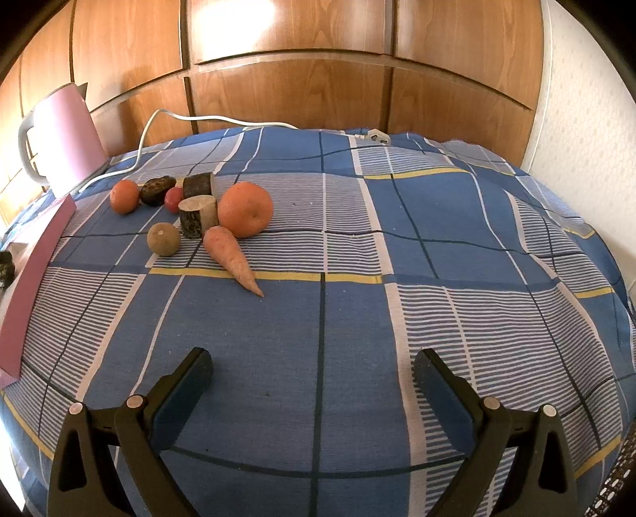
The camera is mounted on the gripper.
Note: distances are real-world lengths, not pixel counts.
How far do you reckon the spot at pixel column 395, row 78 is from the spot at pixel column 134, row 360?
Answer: 52.8 cm.
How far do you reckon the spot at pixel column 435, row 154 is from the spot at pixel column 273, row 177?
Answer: 27.1 cm.
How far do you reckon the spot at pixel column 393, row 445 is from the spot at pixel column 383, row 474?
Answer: 1.4 cm.
